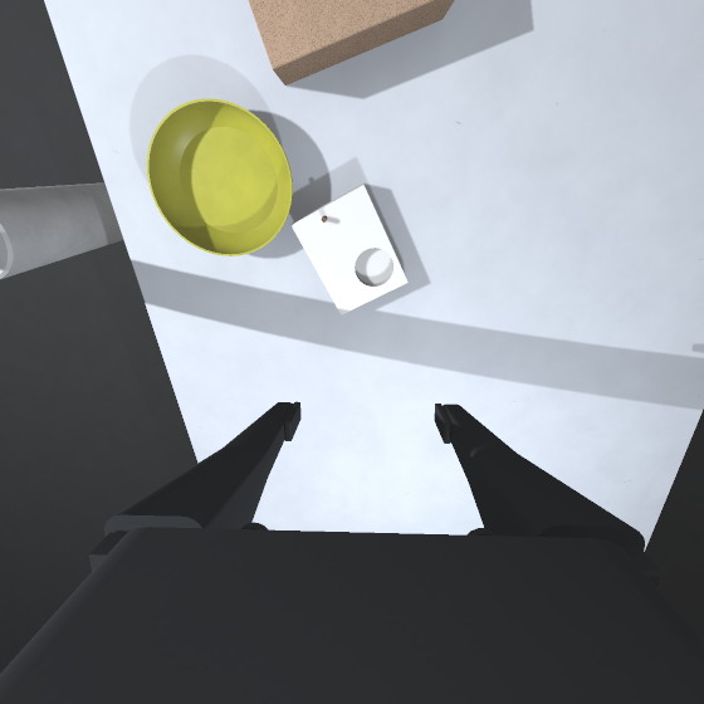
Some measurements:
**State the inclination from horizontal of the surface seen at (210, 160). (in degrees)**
0

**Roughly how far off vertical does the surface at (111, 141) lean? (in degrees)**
90

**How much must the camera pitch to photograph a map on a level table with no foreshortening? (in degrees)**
26

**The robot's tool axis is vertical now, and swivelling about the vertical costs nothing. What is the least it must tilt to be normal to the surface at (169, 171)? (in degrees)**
44

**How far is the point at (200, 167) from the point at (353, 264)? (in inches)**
7

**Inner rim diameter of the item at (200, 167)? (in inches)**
5

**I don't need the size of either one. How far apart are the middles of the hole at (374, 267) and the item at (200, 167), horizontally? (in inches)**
7

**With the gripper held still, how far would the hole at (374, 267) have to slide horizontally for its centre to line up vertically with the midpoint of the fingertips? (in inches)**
1

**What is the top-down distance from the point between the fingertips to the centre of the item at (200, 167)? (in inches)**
6

